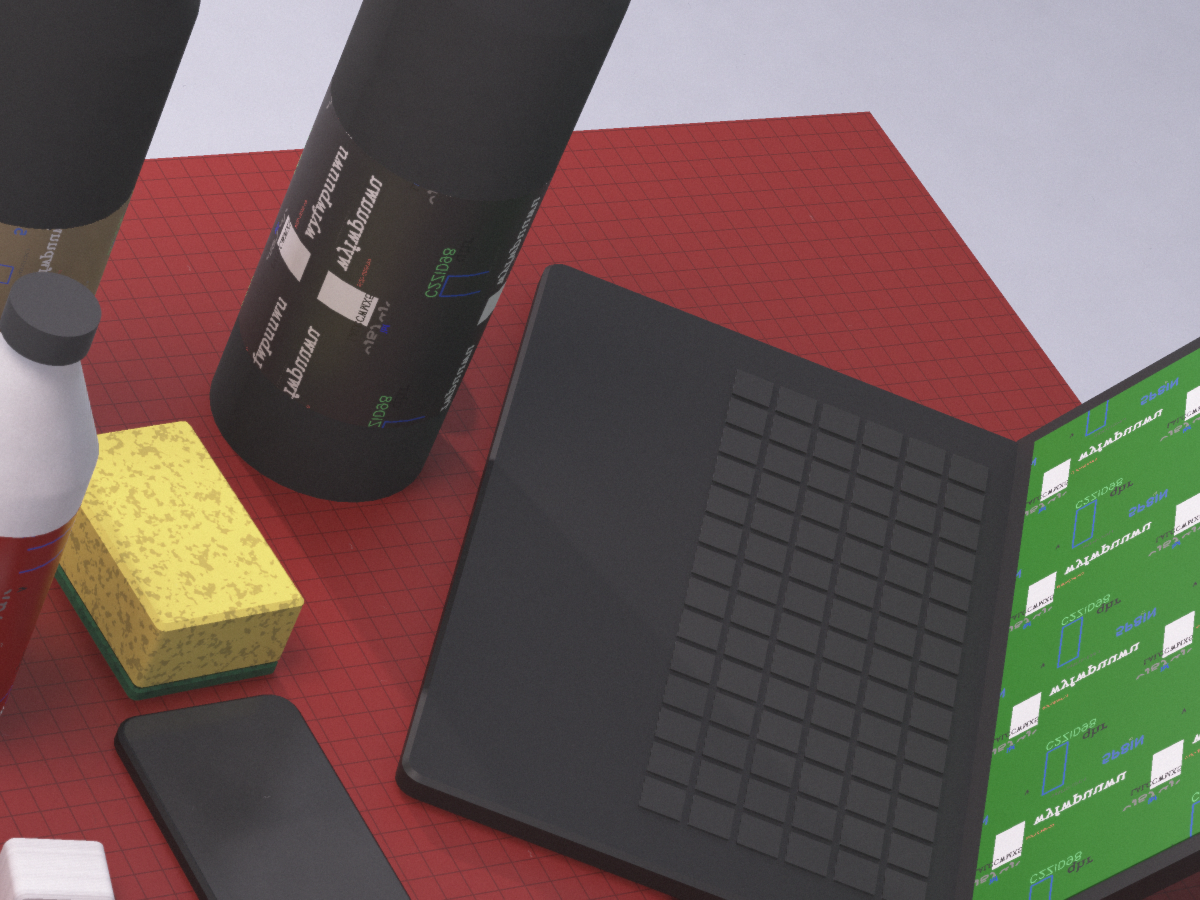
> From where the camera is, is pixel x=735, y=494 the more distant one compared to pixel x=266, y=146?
No
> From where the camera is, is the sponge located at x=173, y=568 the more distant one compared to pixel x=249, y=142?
No
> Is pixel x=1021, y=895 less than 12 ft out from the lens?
Yes
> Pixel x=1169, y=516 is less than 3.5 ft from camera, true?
No
